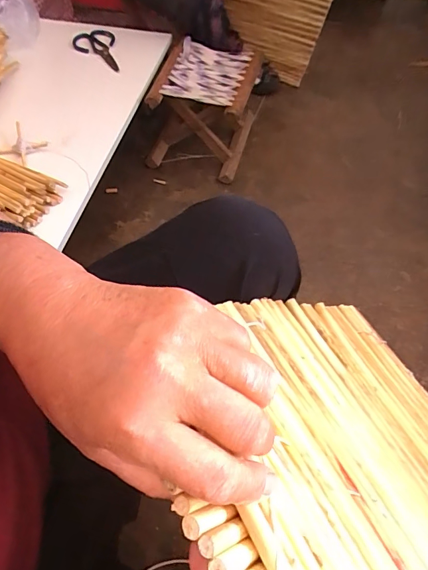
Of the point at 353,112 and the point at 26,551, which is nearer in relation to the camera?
the point at 26,551

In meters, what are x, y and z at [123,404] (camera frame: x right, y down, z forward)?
(-0.033, 0.044, 0.139)

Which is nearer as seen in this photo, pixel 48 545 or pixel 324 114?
pixel 48 545

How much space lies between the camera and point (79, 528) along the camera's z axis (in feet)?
0.907

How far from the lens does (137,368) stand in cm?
14.3

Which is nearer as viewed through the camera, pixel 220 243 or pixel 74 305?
pixel 74 305

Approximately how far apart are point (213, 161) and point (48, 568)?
0.948 meters

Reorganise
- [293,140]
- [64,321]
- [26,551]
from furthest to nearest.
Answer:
[293,140] > [26,551] > [64,321]

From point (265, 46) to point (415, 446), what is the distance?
4.009ft

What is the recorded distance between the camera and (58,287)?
0.596 feet

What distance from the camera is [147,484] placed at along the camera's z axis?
0.174 meters

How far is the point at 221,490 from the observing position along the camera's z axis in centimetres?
15.0

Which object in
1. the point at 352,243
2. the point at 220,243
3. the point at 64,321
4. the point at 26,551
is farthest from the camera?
the point at 352,243

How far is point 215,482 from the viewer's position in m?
0.148

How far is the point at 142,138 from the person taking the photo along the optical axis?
109.3cm

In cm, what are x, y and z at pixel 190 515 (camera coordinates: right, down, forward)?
(-1.1, 10.0, 16.5)

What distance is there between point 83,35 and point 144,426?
1114 mm

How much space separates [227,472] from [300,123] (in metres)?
1.170

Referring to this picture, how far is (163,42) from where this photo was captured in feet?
3.305

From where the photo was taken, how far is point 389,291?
873mm

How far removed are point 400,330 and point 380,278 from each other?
122 millimetres

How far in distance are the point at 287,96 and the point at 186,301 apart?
1212mm

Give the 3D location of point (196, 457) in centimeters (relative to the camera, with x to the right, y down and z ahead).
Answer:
(-0.7, 6.6, 14.7)
